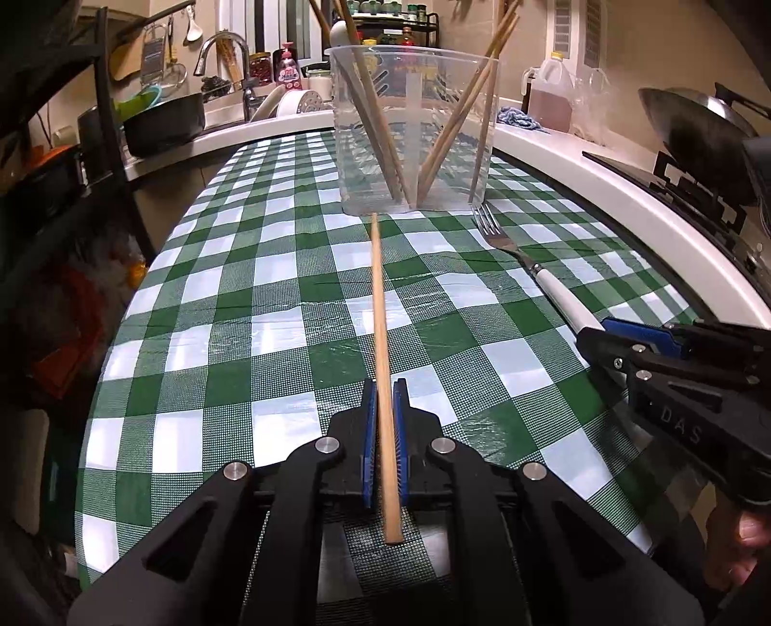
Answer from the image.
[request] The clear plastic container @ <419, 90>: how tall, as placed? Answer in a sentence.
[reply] I'd say 5.5 in.
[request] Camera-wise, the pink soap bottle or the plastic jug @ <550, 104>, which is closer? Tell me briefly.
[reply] The plastic jug, I think.
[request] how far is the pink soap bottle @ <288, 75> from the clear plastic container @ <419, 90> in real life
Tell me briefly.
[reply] Around 39.7 in, point to point.
